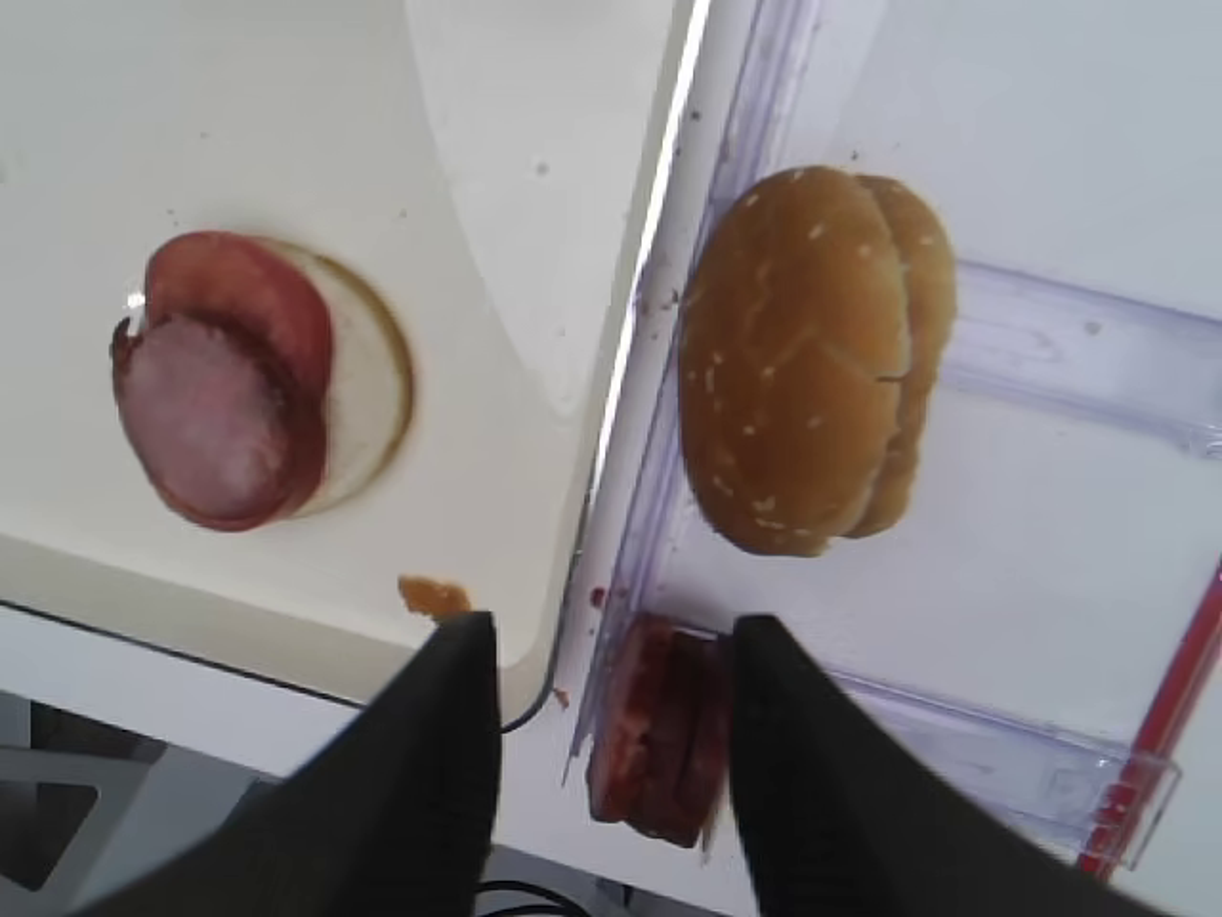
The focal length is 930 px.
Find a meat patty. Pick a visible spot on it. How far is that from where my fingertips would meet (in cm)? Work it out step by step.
Where the fingertips would meet: at (614, 687), depth ≈ 11.9 cm
Meat patty: at (226, 434), depth ≈ 26.9 cm
Forward = object depth - fingertip depth = 26.9 - 11.9 = 15.0 cm
Right of the fingertips ≈ -11.2 cm
Down from the fingertips ≈ -3.2 cm
Distance = sqrt(forward^2 + right^2 + down^2) = sqrt(15.0^2 + (-11.2)^2 + (-3.2)^2) = 19.0 cm
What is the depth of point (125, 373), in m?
0.276
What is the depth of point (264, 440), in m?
0.268
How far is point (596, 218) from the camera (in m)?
0.268
